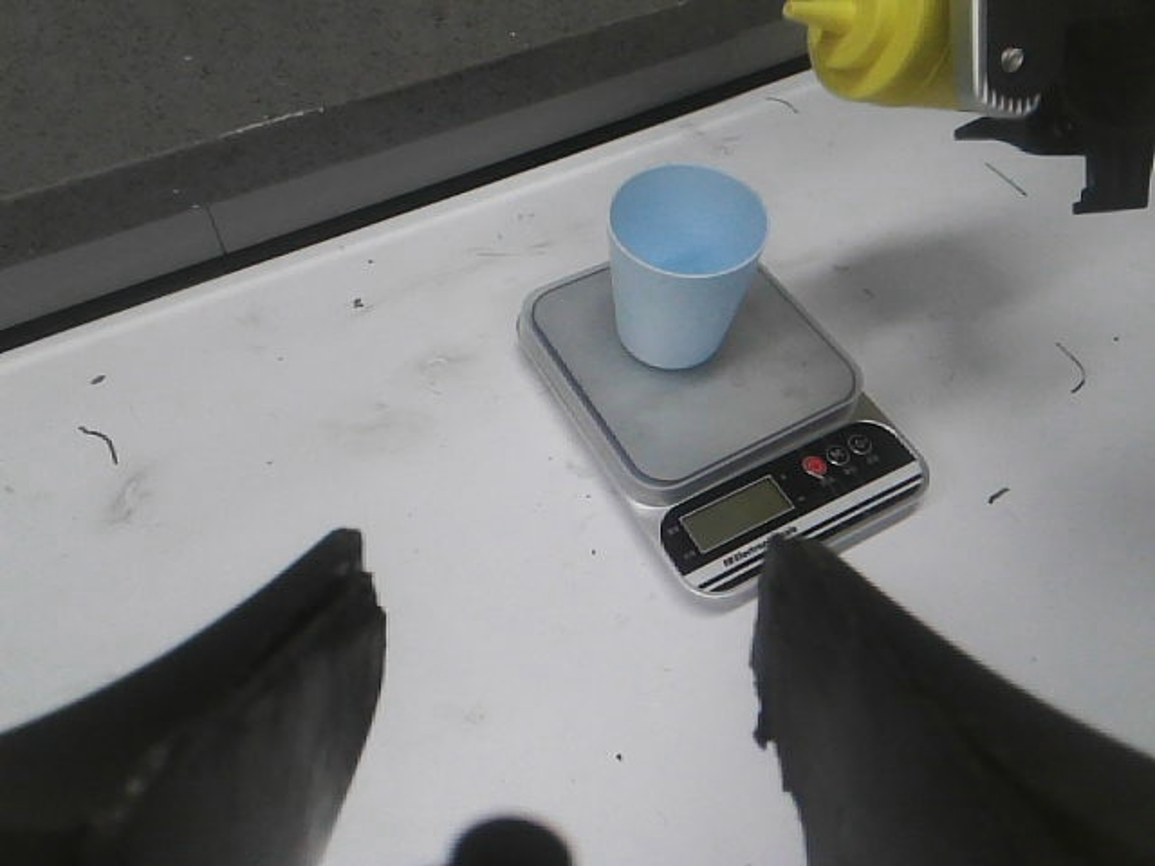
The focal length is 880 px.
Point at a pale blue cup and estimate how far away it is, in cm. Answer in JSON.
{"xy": [688, 224], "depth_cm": 43.9}
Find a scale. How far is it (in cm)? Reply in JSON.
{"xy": [751, 446], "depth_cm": 43.5}
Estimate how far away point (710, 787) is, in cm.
37.2
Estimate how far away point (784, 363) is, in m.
0.47
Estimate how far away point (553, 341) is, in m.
0.47
